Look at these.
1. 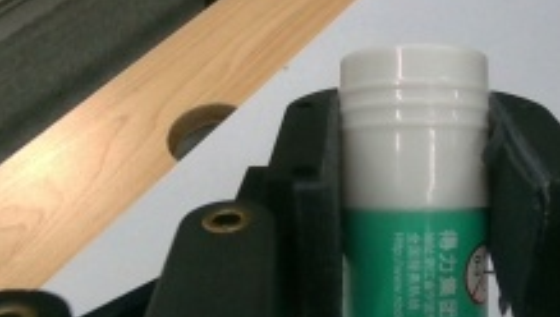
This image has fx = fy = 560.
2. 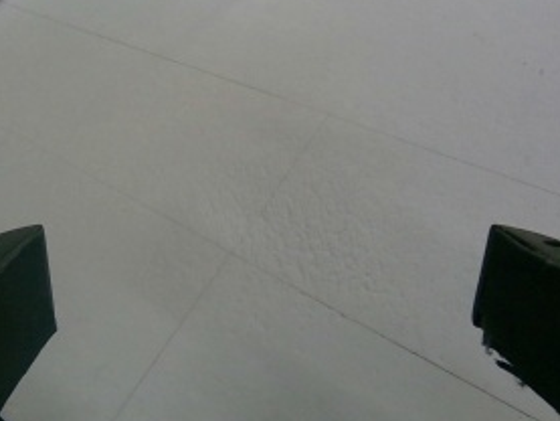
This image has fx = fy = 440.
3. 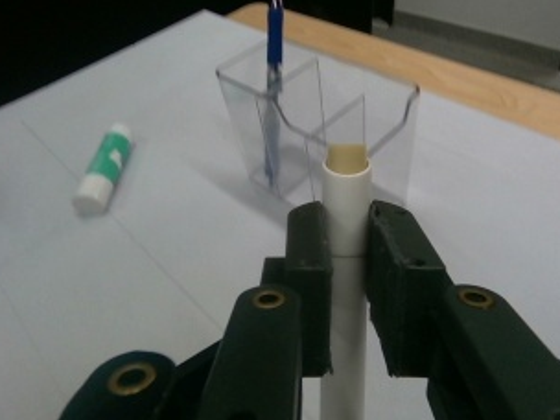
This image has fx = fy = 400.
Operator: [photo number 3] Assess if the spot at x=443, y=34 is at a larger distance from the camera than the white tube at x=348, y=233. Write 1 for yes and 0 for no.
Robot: 1
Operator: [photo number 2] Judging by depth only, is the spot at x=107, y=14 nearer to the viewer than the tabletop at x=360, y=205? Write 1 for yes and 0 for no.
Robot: 0
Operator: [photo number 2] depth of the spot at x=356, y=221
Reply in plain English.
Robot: The depth of the spot at x=356, y=221 is 0.204 m.
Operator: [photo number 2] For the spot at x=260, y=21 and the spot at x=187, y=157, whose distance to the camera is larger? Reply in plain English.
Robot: Between the spot at x=260, y=21 and the spot at x=187, y=157, the more distant from the lens is the spot at x=260, y=21.
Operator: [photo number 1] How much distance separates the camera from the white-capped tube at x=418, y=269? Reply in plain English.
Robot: The image puts the white-capped tube at x=418, y=269 at a depth of 0.089 m.
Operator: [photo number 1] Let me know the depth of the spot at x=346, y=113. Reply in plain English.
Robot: In camera coordinates, the spot at x=346, y=113 has a depth of 0.102 m.
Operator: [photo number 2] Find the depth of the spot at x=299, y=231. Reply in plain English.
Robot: The spot at x=299, y=231 lies at roughly 0.203 m from the camera.
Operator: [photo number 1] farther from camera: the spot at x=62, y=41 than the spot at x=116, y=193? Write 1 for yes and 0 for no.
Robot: 1
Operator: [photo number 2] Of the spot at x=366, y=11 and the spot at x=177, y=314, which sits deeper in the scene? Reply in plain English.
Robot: Depth comparison of the spot at x=366, y=11 and the spot at x=177, y=314: the farther is the spot at x=366, y=11.
